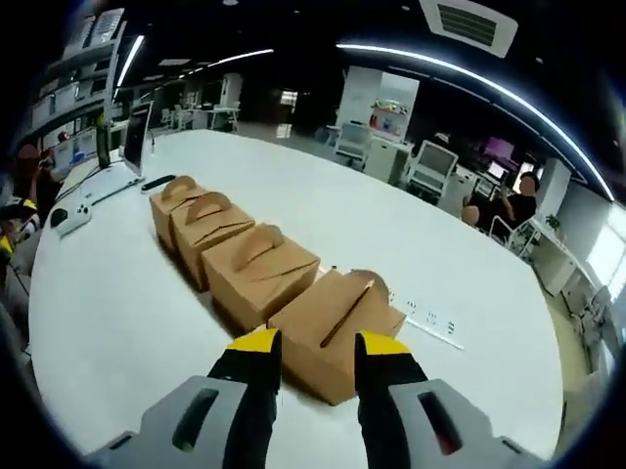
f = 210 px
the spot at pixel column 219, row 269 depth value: 0.183 m
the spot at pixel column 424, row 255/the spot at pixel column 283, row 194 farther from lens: the spot at pixel column 283, row 194
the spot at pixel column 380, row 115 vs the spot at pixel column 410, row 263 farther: the spot at pixel column 380, row 115
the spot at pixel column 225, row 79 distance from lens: 4.105 m
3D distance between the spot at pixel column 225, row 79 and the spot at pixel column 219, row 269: 6.414 m
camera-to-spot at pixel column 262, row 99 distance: 4.401 m
